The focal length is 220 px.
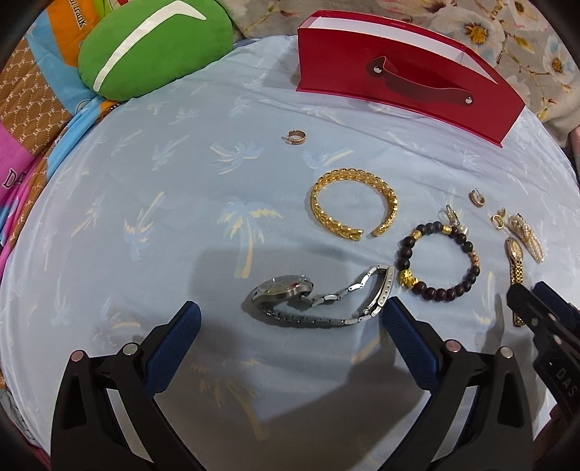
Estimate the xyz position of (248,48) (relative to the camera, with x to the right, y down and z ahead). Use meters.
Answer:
(-0.083, -0.368, 0.321)

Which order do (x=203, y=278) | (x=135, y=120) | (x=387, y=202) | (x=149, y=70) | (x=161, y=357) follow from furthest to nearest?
(x=149, y=70) > (x=135, y=120) > (x=387, y=202) > (x=203, y=278) > (x=161, y=357)

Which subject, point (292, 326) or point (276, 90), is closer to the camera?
point (292, 326)

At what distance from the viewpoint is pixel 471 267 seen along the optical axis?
119mm

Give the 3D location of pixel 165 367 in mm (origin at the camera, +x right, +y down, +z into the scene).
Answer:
(-49, 53, 67)

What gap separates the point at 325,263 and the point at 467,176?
0.18m

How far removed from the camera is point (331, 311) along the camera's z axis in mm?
113

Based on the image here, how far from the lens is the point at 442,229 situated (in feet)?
0.43

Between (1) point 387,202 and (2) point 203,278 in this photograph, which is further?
(1) point 387,202

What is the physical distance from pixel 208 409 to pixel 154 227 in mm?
128

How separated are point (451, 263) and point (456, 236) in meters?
0.02

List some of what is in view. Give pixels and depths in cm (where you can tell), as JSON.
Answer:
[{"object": "black bead bracelet", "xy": [439, 261]}, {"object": "gold cuff", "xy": [353, 203], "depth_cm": 14.8}, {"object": "silver watch", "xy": [319, 301], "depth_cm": 11.4}, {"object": "small hoop earring", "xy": [295, 138]}]

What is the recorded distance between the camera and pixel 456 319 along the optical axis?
0.10m

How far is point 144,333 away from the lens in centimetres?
10.5

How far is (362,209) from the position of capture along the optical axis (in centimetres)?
14.6

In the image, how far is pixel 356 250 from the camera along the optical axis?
0.13m

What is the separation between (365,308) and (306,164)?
0.377 ft

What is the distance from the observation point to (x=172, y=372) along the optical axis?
0.07 m
